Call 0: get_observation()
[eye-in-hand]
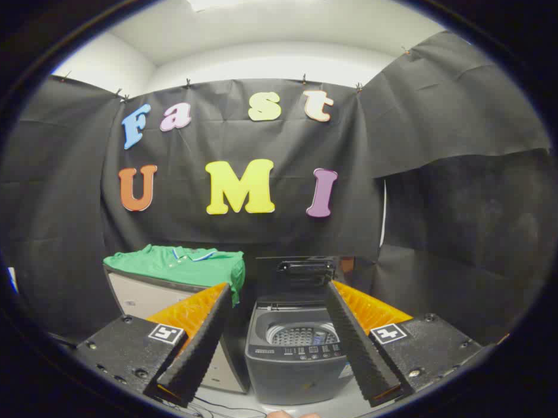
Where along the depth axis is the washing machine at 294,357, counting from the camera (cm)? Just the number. 32.5
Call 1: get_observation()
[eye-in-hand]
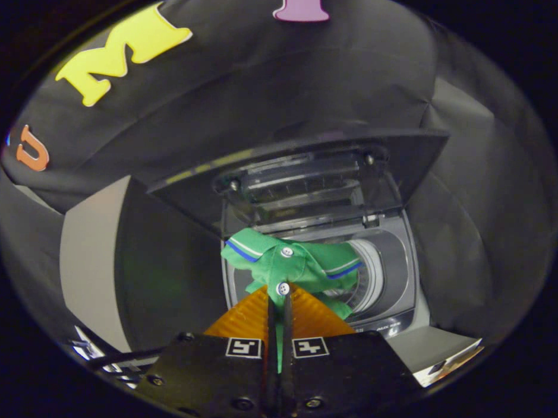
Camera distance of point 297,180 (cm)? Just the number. 21.6
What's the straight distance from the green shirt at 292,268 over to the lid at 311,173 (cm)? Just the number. 11.9
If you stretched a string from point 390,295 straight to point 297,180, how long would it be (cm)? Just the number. 28.4
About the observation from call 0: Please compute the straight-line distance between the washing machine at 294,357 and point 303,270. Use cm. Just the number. 36.3
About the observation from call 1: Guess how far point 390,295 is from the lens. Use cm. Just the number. 27.4
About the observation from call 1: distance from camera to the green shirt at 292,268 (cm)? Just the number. 14.5
